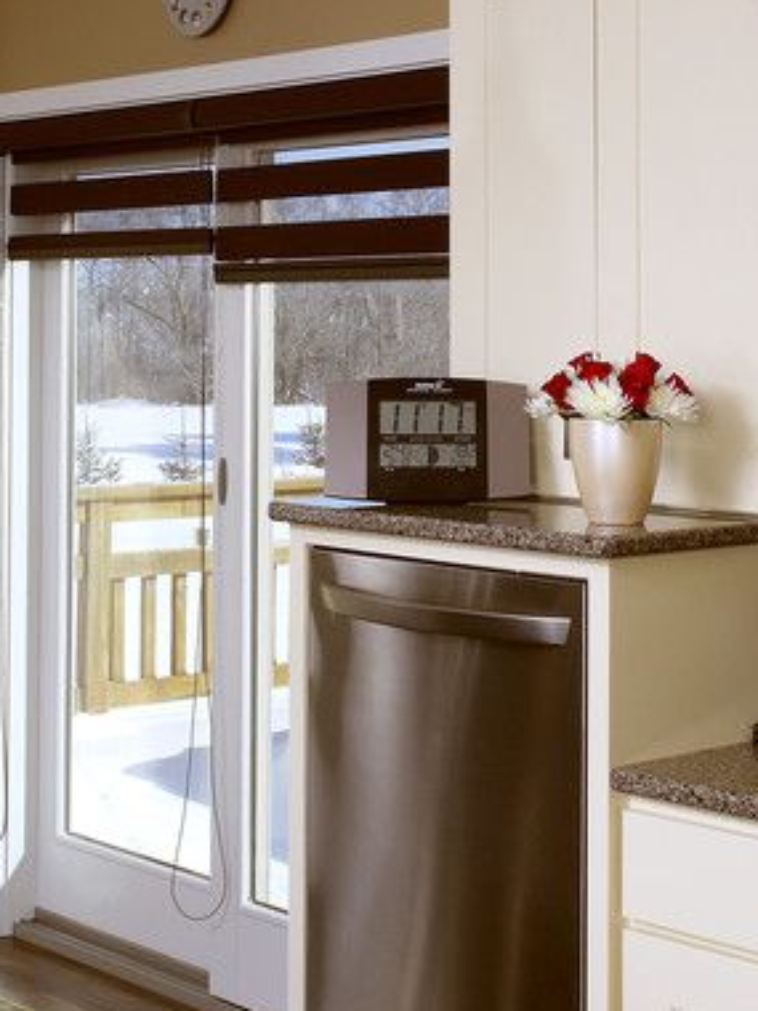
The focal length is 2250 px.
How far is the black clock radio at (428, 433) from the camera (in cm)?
341.2
